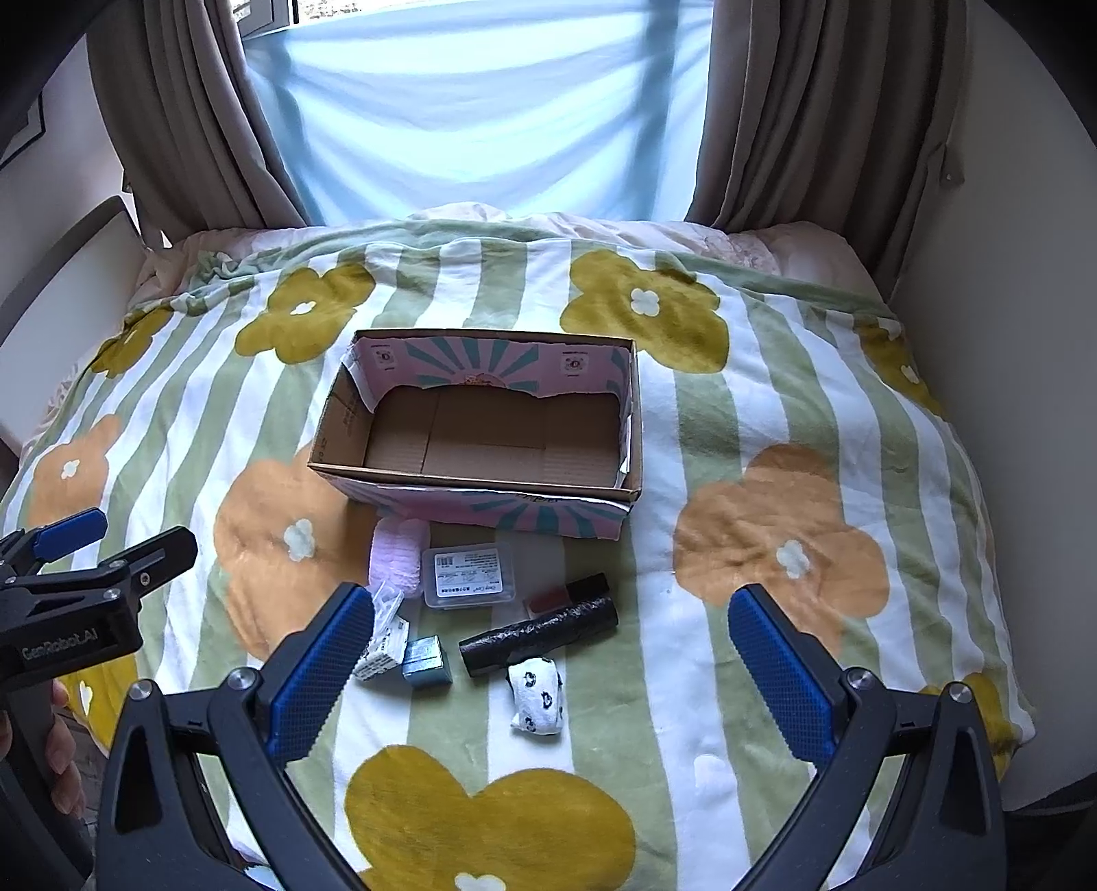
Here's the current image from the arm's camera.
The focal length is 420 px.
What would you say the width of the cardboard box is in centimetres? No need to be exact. It measures about 21 centimetres.
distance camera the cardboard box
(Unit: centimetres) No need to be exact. That's 49 centimetres.
